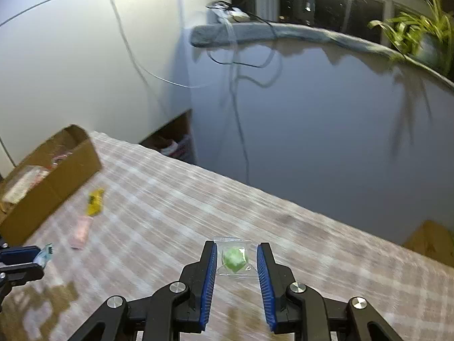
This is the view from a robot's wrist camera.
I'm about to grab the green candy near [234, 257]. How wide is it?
about 0.016 m
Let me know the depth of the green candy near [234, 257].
about 0.126 m
